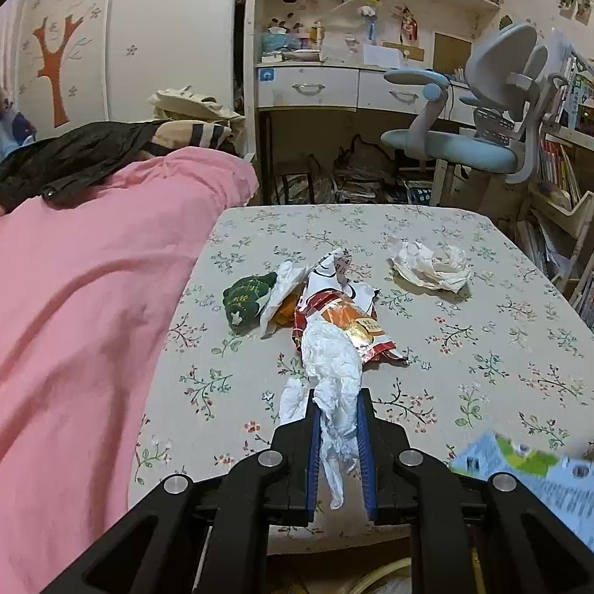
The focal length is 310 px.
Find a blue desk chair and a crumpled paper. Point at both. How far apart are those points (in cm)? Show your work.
Blue desk chair: pixel (477, 142), depth ≈ 66.9 cm
Crumpled paper: pixel (431, 266), depth ≈ 33.5 cm
Offset in the image plane ≈ 50.6 cm
Depth offset = 66.9 - 33.5 = 33.4 cm
Distance = √(offset in the image plane² + depth offset²) = √(50.6² + 33.4²) = 60.6 cm
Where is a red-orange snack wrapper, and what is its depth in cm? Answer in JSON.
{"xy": [347, 316], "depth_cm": 27.6}
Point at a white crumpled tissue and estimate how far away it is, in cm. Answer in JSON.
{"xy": [331, 366], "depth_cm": 12.2}
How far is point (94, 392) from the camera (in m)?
0.182
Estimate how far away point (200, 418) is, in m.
0.209
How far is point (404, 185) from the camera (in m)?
1.544
